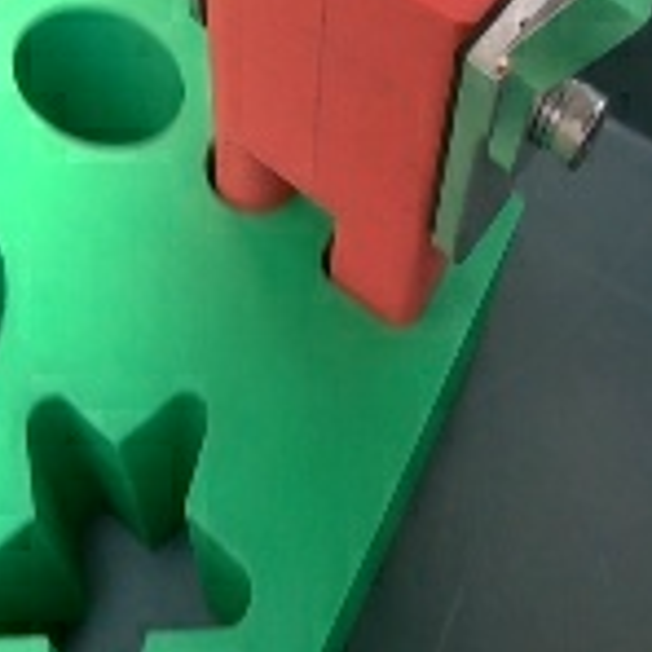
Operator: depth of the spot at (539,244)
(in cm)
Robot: 23.6cm
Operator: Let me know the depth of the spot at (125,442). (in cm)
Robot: 14.8cm
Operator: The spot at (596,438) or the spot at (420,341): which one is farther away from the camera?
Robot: the spot at (596,438)
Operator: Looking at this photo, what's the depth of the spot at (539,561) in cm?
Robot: 19.2cm
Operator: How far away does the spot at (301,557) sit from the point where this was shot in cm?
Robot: 13.9cm
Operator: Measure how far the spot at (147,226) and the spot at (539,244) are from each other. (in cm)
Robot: 13.5cm
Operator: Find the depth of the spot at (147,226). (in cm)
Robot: 16.9cm
